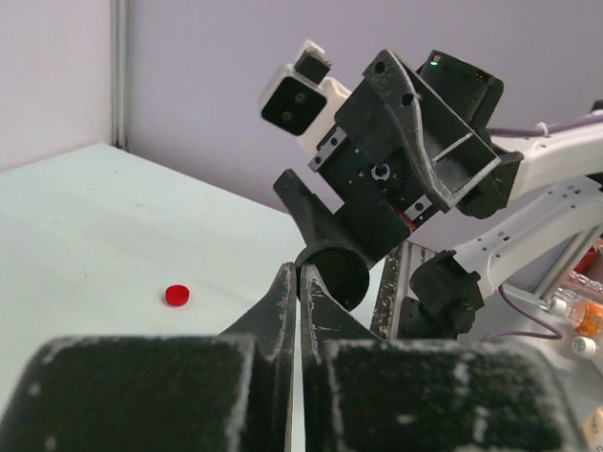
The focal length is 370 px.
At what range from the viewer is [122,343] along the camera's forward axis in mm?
35

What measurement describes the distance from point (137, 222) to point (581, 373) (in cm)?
78.0

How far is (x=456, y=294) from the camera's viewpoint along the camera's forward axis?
45.6 cm

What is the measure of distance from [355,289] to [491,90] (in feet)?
0.720

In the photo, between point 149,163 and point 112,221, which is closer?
point 112,221

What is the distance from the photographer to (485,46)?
2.081ft

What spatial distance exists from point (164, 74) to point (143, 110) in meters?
0.108

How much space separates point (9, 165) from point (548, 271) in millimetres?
1065

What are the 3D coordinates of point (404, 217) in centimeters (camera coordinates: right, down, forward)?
(7.3, -0.6, 26.3)

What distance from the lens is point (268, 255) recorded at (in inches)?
26.04

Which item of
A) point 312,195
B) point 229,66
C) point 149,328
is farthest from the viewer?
point 229,66

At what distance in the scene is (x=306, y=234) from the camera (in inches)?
10.09

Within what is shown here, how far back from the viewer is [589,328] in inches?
25.49

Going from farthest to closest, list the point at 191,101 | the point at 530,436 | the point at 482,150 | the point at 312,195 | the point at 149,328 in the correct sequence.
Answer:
1. the point at 191,101
2. the point at 149,328
3. the point at 312,195
4. the point at 482,150
5. the point at 530,436

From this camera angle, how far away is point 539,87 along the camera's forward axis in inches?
25.04

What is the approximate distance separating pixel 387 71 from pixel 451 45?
0.516 metres

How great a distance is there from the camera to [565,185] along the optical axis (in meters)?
0.464

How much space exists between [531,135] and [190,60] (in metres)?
0.684

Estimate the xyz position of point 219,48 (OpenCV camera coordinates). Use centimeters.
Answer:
(-16.8, -36.6, 76.6)

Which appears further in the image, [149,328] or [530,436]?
[149,328]

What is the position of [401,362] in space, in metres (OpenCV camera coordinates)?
(0.009, 0.012, 0.034)

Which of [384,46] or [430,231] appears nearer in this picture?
[384,46]

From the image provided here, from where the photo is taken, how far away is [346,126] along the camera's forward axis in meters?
0.267
